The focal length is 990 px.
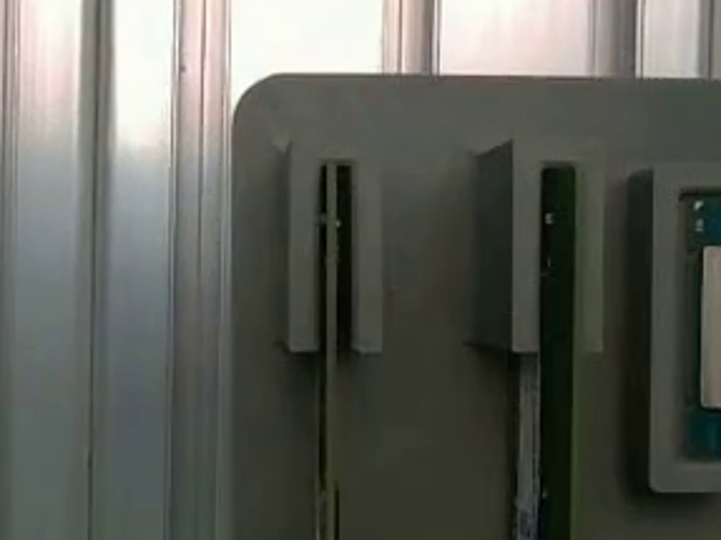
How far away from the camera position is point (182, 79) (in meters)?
0.188

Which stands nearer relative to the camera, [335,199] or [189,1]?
[335,199]

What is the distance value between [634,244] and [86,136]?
103 mm

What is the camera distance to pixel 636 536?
0.188 m

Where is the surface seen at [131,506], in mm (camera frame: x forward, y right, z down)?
(186, -44, 45)

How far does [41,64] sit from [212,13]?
0.111ft

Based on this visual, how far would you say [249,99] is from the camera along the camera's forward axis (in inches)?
7.17

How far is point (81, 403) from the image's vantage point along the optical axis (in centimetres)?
18.5

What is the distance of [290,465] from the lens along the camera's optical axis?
18.0 cm

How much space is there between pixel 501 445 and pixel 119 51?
4.06 inches

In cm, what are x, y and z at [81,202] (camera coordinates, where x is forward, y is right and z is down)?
(18.5, -5.3, -1.3)

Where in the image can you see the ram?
(327, 365)

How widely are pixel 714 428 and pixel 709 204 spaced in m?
0.039

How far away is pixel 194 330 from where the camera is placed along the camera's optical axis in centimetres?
18.7

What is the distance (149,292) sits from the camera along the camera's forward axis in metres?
0.186

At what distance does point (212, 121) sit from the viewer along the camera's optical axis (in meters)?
0.188

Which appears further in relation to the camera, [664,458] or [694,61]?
[694,61]
